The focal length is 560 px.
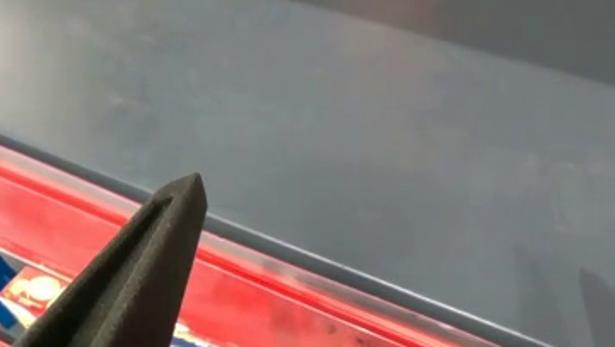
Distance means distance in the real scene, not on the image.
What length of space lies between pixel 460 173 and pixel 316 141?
0.054 m

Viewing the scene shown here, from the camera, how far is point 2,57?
0.256 meters

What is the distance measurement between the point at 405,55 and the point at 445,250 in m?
0.102

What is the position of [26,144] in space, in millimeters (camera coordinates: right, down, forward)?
(-100, -10, 217)

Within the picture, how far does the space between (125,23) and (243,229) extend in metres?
0.135

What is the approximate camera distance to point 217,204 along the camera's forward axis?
0.191 m

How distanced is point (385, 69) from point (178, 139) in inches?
3.45

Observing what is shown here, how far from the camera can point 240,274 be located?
7.31 inches

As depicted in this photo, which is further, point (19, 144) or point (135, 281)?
point (19, 144)

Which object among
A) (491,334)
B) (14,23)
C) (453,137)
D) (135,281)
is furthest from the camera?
(14,23)

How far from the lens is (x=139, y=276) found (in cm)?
9.3

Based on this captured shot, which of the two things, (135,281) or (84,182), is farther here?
(84,182)

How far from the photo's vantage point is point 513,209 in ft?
0.586

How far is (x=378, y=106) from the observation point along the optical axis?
21.9cm

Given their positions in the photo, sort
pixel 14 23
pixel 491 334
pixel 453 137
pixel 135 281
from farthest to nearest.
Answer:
1. pixel 14 23
2. pixel 453 137
3. pixel 491 334
4. pixel 135 281

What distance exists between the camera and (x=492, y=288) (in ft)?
0.526

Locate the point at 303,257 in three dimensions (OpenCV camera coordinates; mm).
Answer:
(-1, 26, 175)

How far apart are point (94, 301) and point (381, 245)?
10.1 centimetres

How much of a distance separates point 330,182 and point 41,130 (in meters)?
0.110

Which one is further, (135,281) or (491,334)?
(491,334)

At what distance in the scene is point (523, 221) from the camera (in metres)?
0.175

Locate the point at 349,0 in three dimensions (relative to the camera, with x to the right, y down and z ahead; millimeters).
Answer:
(21, -82, 271)

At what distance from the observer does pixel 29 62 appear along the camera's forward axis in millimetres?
253
